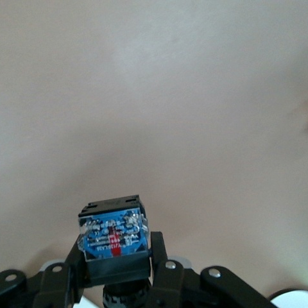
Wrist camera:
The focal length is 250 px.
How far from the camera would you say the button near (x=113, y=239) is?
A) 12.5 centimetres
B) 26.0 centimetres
A) 12.5 centimetres
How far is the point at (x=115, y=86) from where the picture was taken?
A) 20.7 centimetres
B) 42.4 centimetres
B) 42.4 centimetres
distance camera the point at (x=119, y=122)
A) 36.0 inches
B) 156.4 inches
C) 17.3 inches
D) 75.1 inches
C) 17.3 inches
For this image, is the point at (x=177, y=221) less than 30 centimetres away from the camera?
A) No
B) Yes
A) No
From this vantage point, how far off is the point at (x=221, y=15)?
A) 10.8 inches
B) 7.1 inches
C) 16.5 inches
C) 16.5 inches
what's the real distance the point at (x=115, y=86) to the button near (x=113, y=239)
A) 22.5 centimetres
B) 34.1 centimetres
B) 34.1 centimetres
